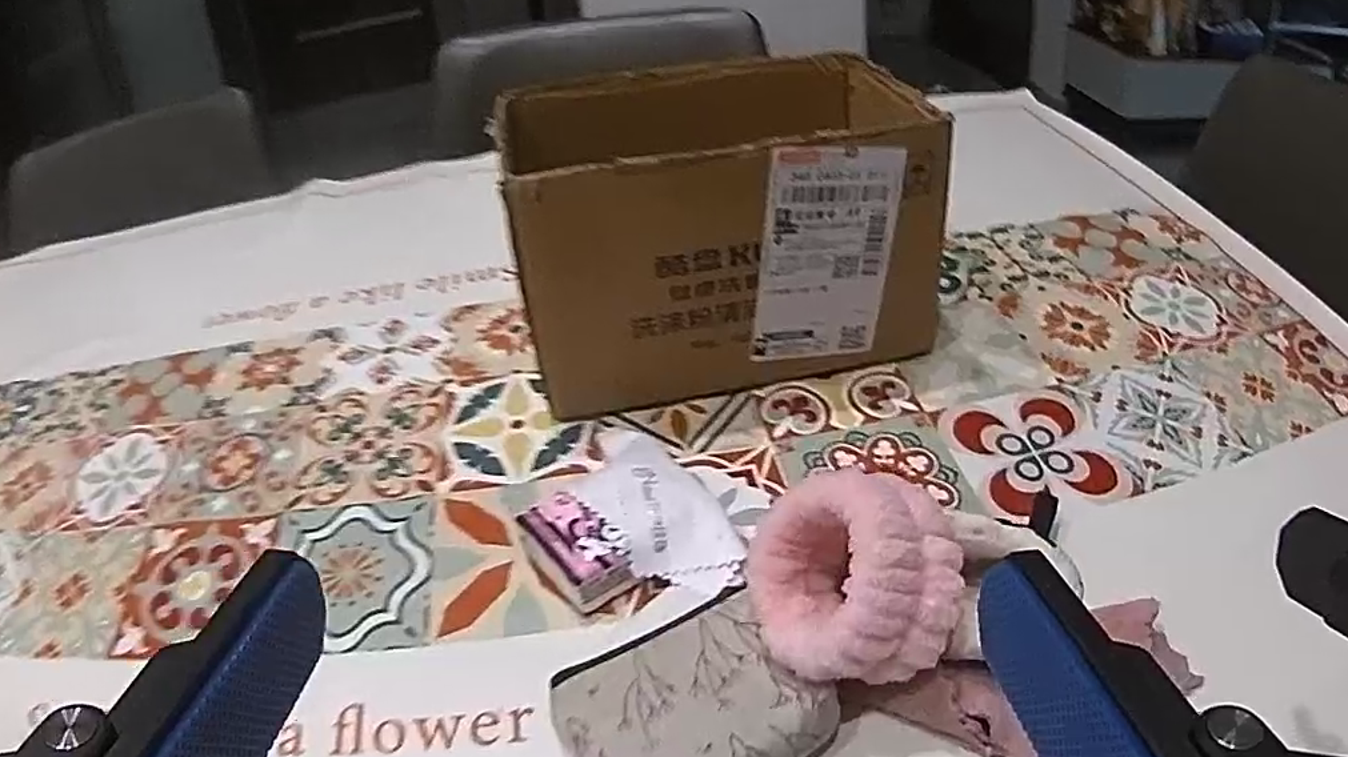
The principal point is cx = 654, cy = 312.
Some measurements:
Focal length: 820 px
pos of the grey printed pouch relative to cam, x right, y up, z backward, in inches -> 0.5, -5.7, -10.8
